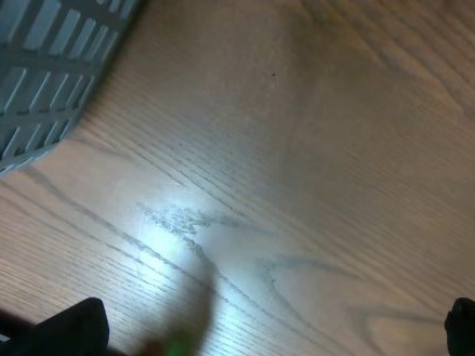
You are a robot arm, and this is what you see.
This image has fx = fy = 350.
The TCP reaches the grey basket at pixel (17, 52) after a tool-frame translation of 4.5 in left, 2.4 in up and 3.9 in forward.
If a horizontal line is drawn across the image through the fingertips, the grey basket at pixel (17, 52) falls above it.
